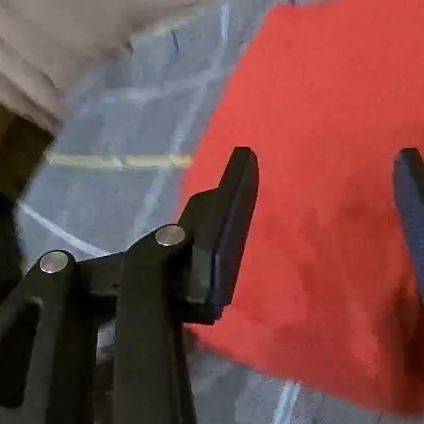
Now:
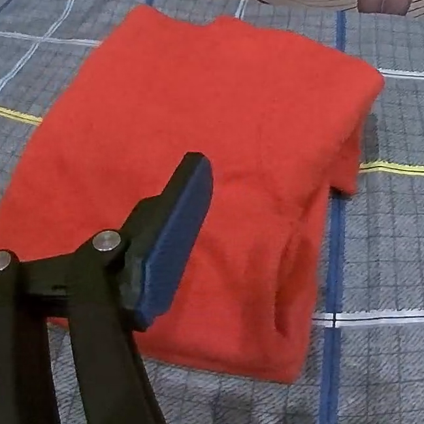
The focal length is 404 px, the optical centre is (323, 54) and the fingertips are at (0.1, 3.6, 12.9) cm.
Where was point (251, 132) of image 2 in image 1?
[391, 108]
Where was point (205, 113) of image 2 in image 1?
[345, 100]
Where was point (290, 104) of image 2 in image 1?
out of view
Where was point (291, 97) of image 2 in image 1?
out of view
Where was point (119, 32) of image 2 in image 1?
[259, 42]
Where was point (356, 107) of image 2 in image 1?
out of view
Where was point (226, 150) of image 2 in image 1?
[368, 137]
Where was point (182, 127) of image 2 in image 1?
[325, 123]
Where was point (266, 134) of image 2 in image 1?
[406, 104]
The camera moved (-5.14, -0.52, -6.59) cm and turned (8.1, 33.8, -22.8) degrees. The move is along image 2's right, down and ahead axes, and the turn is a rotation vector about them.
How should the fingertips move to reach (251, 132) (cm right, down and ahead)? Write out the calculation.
Match in image 1: (391, 108)
Lens distortion: small
Corrected for the turn = (391, 108) rotated by (-8.1, -33.8, 22.8) degrees = (101, 149)
Parallax in x = 101 − 251 = -150 px
Pixels from centre = 101 − 323 = -222 px
Depth = (focal length × move right − pixels from centre × move ahead) ÷ parallax = (404 × (-5.14) − (-222) × (-6.59)) ÷ (-150) = (-2076.56 − 1462.98) ÷ (-150) = -3539.54 ÷ (-150) = 23.6 cm
Right of the camera ≈ -4.3 cm
Down from the camera ≈ 4.7 cm
From the fingertips = (right, down, depth) − fingertips = (-4.3, 4.7, 23.6) − (0.1, 3.6, 12.9) = (-4.4, 1.1, 10.7) cm
Would closing now pinch that exact spot? no
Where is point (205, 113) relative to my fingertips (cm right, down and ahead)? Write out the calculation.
Match in image 1: (345, 100)
Lens distortion: small
Corrected for the turn = (345, 100) rotated by (-8.1, -33.8, 22.8) degrees = (48, 124)
Parallax in x = 48 − 205 = -157 px
Pixels from centre = 48 − 323 = -275 px
Depth = (focal length × move right − pixels from centre × move ahead) ÷ parallax = (404 × (-5.14) − (-275) × (-6.59)) ÷ (-157) = (-2076.56 − 1812.25) ÷ (-157) = -3888.81 ÷ (-157) = 24.8 cm
Right of the camera ≈ -7.5 cm
Down from the camera ≈ 3.8 cm
From the fingertips = (right, down, depth) − fingertips = (-7.5, 3.8, 24.8) − (0.1, 3.6, 12.9) = (-7.6, 0.2, 11.9) cm
Would closing now pinch that exact spot? no
